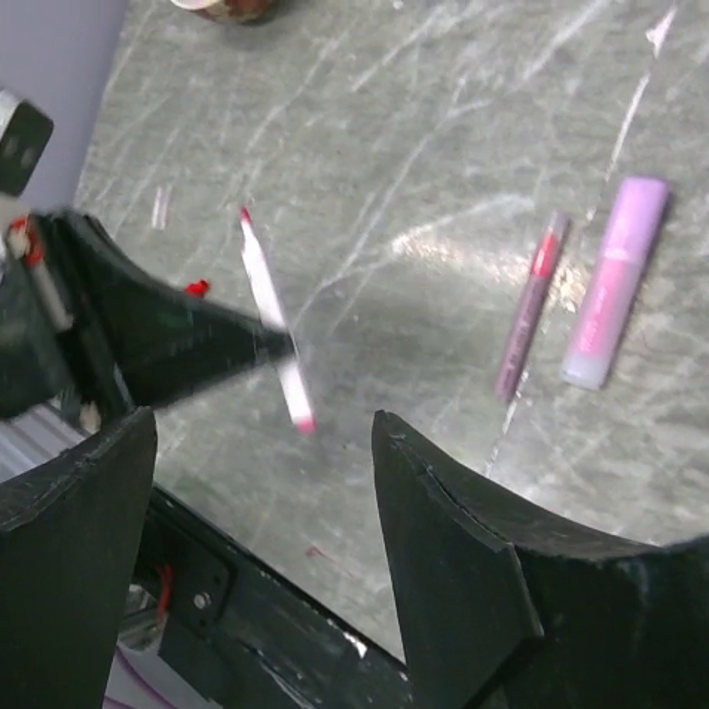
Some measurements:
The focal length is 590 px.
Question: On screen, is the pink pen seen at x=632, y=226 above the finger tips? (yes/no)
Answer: Yes

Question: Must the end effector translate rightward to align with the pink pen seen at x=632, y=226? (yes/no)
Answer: Yes

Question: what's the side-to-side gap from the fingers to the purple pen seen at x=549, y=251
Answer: Right: 16.3 centimeters

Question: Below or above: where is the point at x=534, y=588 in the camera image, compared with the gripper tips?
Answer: Below

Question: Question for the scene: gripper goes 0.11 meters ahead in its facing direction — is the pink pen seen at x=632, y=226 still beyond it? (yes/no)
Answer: Yes

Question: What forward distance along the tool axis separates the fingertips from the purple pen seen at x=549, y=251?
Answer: ~18.8 centimeters

